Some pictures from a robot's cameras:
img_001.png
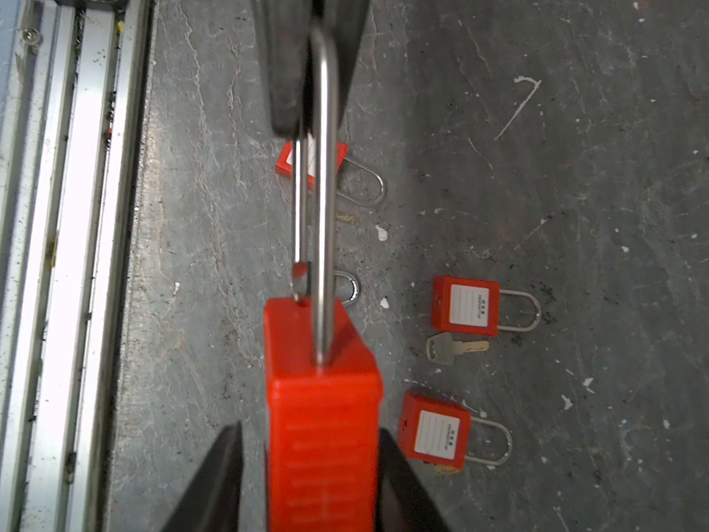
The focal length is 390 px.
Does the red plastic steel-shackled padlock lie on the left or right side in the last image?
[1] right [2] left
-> 1
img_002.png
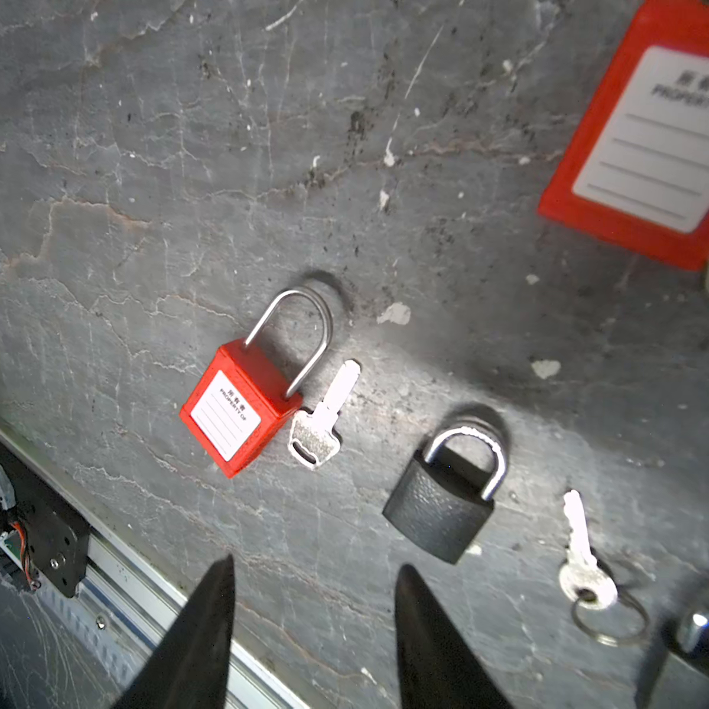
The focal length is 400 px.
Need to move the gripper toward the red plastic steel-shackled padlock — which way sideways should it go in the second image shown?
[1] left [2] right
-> 1
